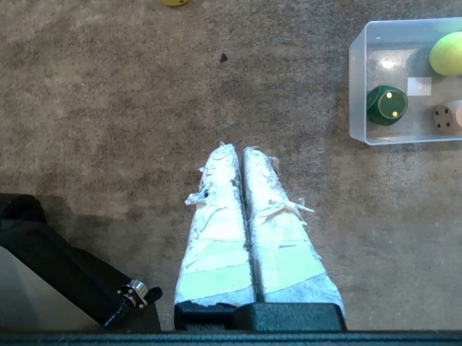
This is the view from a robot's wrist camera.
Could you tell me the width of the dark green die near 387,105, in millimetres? roughly 61 mm
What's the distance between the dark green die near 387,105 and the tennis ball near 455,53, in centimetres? roughly 13 cm
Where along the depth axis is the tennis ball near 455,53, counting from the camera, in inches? roughly 18 in
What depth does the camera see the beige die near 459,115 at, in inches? roughly 19 in
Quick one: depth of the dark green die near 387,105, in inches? roughly 19 in
